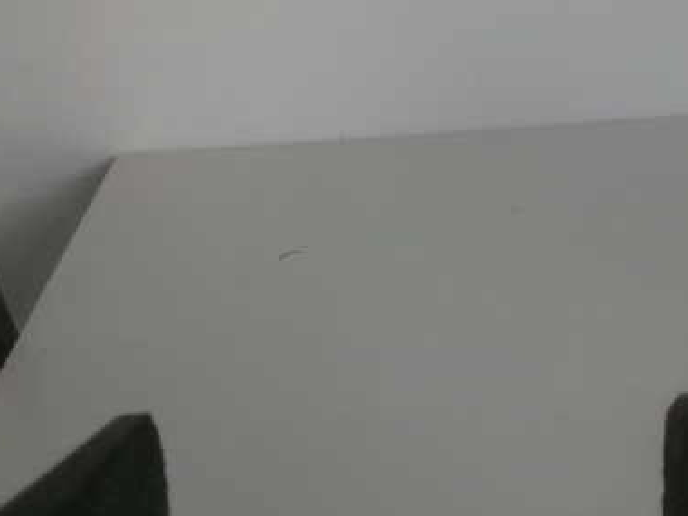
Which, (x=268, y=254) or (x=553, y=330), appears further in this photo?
(x=268, y=254)

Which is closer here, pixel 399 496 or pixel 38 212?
pixel 399 496

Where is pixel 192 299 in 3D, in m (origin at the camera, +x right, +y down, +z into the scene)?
(-0.087, 0.024, 0.483)

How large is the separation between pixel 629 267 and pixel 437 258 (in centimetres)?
11.2

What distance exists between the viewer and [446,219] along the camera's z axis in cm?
53.2

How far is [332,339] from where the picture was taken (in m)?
0.438

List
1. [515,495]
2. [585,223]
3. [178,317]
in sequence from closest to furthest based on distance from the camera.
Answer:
[515,495] → [178,317] → [585,223]

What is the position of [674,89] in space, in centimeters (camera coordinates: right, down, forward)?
(24.8, -12.7, 60.1)

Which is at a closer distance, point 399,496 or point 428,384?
point 399,496

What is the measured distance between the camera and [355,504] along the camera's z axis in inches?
13.54

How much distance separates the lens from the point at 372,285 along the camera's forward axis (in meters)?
0.476

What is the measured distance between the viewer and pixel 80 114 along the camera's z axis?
63.8 cm

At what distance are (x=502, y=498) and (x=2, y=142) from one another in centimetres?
49.5

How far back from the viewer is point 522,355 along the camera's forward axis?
16.17 inches

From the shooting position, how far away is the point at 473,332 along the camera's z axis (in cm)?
43.0

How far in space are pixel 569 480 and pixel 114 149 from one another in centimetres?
45.2

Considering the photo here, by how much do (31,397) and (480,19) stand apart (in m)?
0.381

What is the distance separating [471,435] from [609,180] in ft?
0.861

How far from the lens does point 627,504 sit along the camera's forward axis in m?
0.326

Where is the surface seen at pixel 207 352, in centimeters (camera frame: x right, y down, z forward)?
(-7.2, 5.0, 44.1)

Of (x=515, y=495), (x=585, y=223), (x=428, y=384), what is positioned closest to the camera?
(x=515, y=495)

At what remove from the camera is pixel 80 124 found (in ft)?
2.108

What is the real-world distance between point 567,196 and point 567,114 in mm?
103
